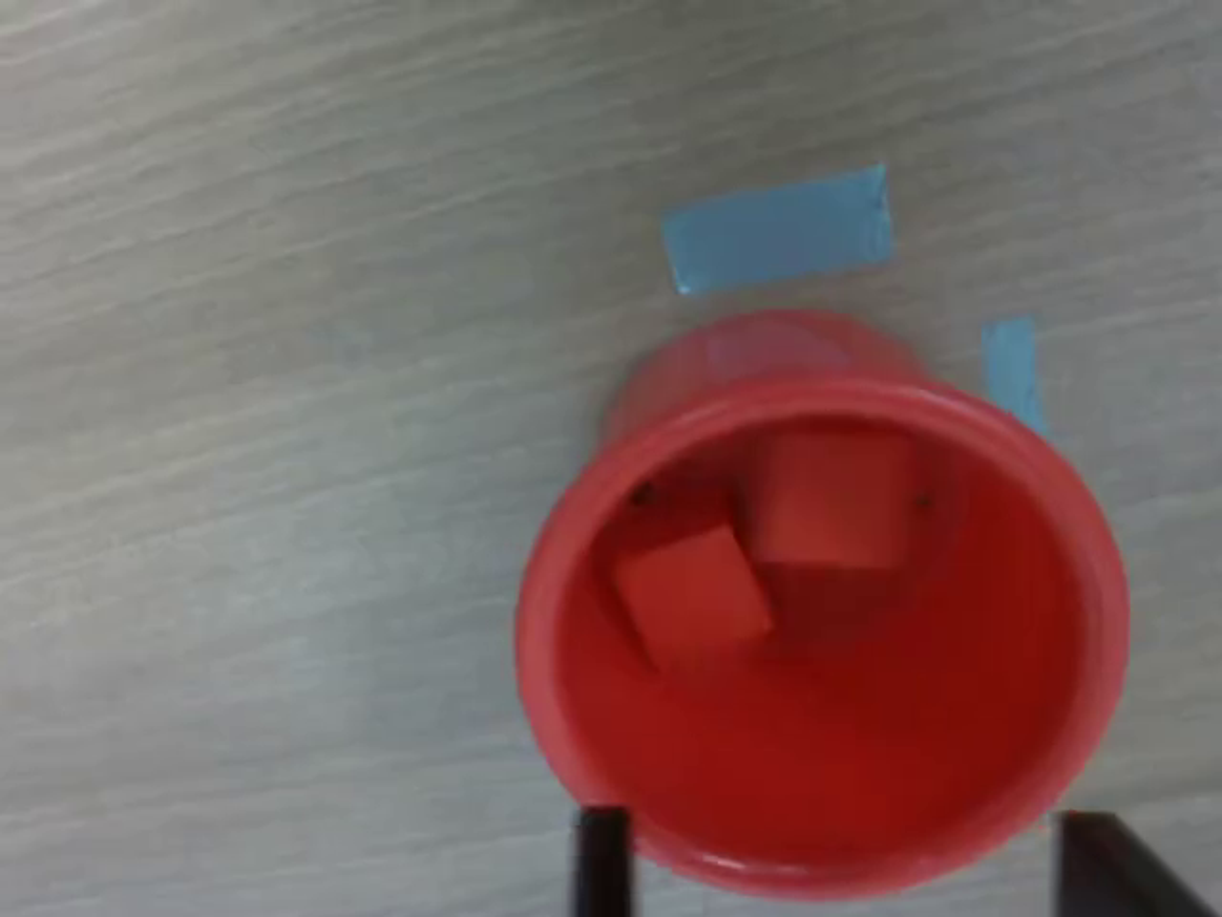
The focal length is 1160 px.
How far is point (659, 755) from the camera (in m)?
0.215
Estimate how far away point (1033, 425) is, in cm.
24.6
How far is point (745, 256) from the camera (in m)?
0.235
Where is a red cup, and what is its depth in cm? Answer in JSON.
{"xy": [923, 698], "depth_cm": 22.4}
